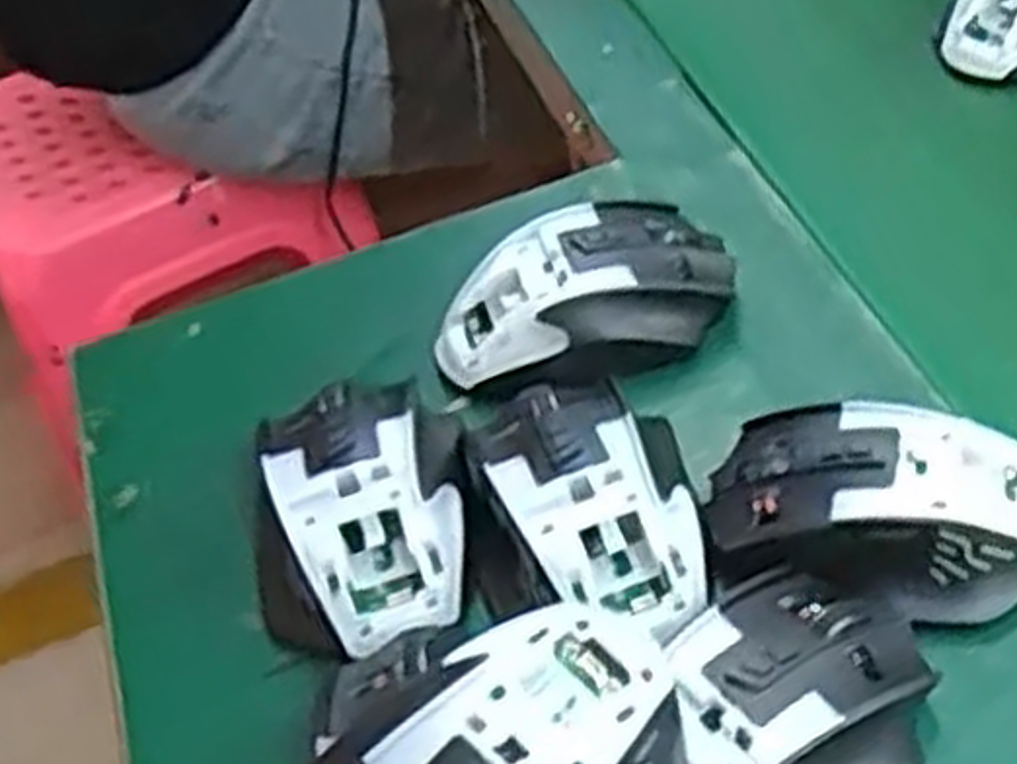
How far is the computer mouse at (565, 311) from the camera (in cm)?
53.7
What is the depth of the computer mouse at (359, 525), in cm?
47.7
